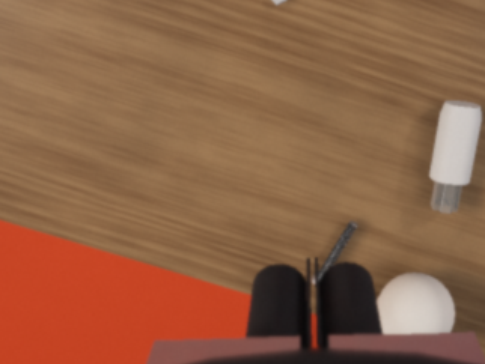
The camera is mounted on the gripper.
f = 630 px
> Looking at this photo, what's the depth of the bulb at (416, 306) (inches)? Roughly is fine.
~11 inches
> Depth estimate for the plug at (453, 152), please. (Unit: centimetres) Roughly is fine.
~28 centimetres
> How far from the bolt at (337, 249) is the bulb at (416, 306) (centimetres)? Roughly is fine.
~5 centimetres
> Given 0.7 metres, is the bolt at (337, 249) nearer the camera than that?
Yep
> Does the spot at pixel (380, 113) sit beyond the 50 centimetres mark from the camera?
Nope
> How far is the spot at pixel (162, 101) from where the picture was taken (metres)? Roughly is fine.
~0.30 metres
